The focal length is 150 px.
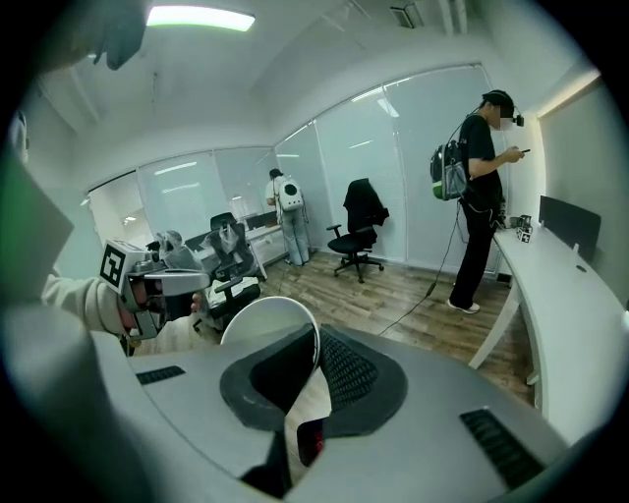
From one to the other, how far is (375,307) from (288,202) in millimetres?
1666

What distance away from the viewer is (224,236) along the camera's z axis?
1.638m

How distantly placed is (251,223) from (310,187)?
1233mm

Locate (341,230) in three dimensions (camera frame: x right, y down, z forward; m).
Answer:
(0.400, -0.390, 2.339)

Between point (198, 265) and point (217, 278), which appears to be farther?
point (217, 278)

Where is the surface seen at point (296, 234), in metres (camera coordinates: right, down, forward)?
(-0.317, -0.321, 2.303)

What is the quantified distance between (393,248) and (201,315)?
2215 millimetres

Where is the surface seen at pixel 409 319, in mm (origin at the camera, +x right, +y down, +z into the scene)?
(784, 550, 1082)

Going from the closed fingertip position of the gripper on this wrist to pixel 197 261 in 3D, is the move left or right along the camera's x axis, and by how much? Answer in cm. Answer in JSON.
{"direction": "left", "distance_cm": 113.2}

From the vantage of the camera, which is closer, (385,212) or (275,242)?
(385,212)

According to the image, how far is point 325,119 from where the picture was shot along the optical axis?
1.670 m

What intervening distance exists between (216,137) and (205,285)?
10.036ft

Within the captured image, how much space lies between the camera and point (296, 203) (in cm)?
200.2

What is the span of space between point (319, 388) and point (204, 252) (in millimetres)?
2121

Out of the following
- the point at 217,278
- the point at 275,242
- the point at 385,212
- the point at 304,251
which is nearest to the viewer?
the point at 217,278

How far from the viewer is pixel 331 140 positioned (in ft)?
5.855

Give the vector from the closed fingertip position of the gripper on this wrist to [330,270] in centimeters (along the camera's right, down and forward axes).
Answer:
(21.3, 17.9, 203.7)

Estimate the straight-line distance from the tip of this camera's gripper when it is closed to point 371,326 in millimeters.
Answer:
1255

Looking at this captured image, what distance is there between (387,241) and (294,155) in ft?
6.987

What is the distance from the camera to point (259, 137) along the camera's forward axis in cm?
234.1

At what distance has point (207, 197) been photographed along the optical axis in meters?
2.015

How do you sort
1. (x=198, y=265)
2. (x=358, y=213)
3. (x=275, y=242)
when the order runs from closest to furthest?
(x=198, y=265) → (x=358, y=213) → (x=275, y=242)

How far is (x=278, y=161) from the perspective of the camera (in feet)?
8.798

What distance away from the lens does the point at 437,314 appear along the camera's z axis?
1.018 meters

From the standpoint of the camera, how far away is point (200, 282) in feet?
0.637

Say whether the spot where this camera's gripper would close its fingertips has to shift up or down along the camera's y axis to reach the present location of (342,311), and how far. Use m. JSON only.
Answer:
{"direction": "down", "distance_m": 0.498}

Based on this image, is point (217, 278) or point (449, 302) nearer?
point (449, 302)
